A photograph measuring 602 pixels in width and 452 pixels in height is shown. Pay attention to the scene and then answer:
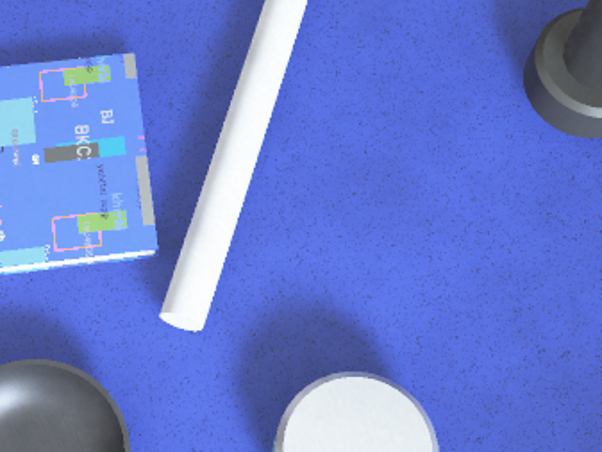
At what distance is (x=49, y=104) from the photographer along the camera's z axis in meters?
0.703

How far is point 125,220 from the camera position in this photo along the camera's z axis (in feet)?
2.231

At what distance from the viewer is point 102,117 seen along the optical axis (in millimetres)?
703

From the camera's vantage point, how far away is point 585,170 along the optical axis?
2.397 feet

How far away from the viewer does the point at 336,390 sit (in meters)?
0.632
